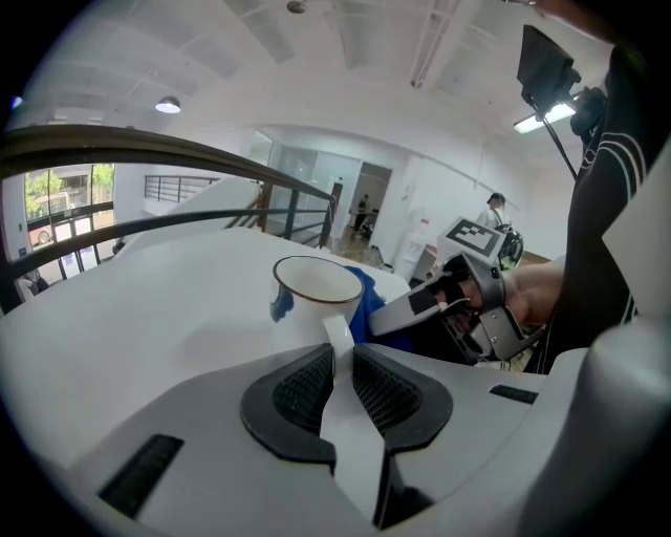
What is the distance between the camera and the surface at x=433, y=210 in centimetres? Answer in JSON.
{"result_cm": 264}

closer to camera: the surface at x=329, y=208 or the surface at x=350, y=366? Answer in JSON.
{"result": "surface at x=350, y=366"}

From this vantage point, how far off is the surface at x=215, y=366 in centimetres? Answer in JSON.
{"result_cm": 12}

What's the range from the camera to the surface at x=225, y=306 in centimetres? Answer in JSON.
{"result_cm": 19}

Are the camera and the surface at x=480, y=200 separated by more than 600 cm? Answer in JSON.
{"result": false}

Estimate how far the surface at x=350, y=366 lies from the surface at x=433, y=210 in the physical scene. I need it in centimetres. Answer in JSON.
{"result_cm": 329}

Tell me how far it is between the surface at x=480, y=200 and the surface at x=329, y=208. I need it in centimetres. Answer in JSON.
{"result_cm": 302}

